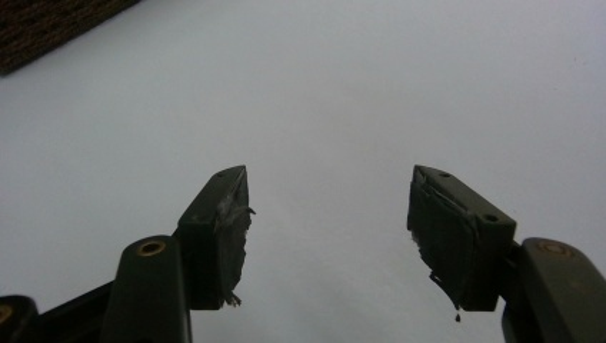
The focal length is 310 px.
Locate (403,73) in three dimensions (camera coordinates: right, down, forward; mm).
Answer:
(82, -79, 249)

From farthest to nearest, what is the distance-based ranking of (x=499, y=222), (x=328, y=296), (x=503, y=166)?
(x=503, y=166)
(x=328, y=296)
(x=499, y=222)

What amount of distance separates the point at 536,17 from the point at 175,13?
328 millimetres

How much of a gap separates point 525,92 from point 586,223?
0.103 m

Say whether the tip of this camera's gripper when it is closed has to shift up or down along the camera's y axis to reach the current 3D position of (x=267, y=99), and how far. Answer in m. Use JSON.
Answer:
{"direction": "up", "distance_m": 0.066}

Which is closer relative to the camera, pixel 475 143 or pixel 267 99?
pixel 475 143

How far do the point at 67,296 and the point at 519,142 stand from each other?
12.21 inches

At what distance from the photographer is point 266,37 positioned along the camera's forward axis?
0.910ft

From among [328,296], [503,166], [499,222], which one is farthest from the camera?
[503,166]

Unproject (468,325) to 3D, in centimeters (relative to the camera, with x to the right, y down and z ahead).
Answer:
(9.0, 8.3, 16.7)

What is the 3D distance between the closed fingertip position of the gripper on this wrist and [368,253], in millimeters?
91

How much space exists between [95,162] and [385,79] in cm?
23.1

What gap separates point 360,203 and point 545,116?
151 millimetres

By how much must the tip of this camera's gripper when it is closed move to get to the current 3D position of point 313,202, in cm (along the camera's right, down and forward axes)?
(-0.1, 1.1, 9.3)

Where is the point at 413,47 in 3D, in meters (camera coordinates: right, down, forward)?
(0.094, -0.105, 0.260)

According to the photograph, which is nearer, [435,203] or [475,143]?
[435,203]

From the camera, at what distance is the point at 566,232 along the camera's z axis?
7.30 inches

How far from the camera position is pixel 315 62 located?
0.261 m

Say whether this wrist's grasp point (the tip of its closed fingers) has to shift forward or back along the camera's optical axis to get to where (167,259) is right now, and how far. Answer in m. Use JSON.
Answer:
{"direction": "back", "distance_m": 0.047}

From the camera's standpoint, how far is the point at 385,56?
258 millimetres

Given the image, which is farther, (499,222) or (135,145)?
(135,145)

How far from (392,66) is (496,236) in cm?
21.2

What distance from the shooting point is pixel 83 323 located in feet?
0.203

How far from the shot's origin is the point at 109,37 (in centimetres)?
28.7

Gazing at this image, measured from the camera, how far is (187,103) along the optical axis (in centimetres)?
24.9

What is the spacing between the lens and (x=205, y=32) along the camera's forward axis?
28.5cm

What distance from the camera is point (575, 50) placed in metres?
0.247
